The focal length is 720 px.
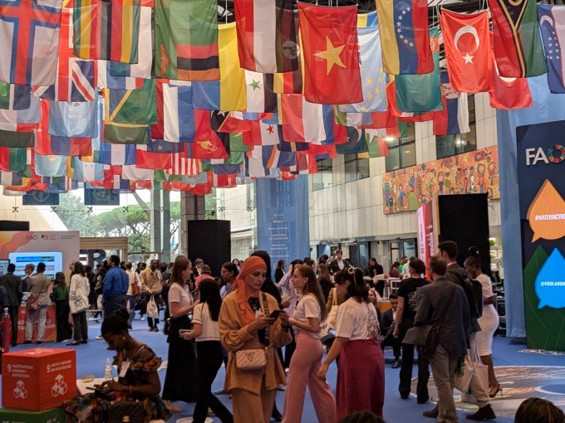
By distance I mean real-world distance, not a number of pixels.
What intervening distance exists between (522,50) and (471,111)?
44.7 feet

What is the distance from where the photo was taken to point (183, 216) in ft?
97.3

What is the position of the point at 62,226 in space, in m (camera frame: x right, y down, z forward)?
(-9.92, 0.66, 32.61)

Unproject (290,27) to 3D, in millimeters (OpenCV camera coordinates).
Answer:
(108, -2490, 9695)

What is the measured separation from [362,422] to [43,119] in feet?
43.8

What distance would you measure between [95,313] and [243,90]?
40.0ft

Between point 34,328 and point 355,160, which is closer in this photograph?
point 34,328

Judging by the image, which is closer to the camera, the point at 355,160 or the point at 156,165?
the point at 156,165

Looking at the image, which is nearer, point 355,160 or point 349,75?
point 349,75

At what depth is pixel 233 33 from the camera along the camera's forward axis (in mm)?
11216

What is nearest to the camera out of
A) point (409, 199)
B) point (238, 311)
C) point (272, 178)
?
point (238, 311)

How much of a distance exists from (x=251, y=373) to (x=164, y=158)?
1237 centimetres

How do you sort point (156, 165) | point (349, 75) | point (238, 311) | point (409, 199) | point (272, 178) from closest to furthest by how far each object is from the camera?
1. point (238, 311)
2. point (349, 75)
3. point (156, 165)
4. point (272, 178)
5. point (409, 199)

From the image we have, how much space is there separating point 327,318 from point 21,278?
30.1ft

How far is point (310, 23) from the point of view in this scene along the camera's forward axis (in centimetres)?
999

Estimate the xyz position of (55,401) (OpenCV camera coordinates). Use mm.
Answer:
(-1568, 1310, 4983)

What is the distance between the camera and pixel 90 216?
3334 centimetres

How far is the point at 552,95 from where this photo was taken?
13.3m

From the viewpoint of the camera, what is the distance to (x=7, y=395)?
5042mm

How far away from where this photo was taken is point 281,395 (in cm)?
851

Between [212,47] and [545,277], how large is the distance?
6.46m

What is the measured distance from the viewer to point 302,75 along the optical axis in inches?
446

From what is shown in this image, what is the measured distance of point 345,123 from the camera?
1328cm
